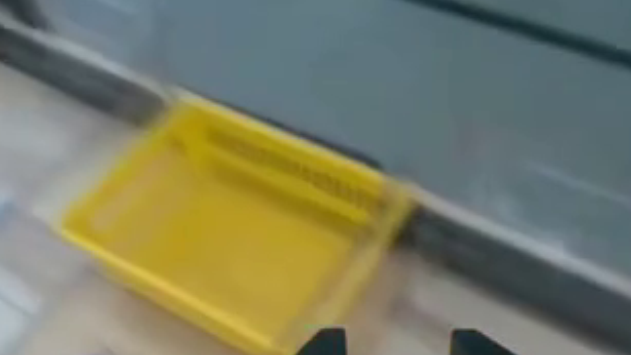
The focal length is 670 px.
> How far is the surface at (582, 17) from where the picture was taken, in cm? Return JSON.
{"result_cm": 196.9}
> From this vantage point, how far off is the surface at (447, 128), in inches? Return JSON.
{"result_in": 66.9}
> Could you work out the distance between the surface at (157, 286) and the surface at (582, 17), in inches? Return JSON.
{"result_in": 76.0}
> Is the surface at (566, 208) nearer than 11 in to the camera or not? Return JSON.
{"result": false}
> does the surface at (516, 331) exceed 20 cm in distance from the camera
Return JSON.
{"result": true}
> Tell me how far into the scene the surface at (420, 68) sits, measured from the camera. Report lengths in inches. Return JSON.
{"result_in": 73.1}
